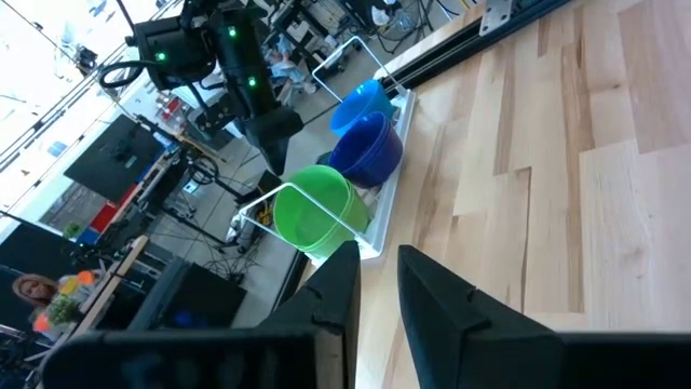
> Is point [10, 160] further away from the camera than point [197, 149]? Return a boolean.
True
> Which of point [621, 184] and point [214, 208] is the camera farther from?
Of the two, point [621, 184] and point [214, 208], the farther is point [214, 208].
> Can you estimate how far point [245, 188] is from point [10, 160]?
The distance of point [10, 160] from point [245, 188] is about 8.8 feet.
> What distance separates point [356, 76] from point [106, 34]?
The vector from point [356, 76] to point [106, 34] has a length of 10.4 feet.
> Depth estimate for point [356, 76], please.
From where the picture was taken, point [356, 76] is about 12.6 feet away.
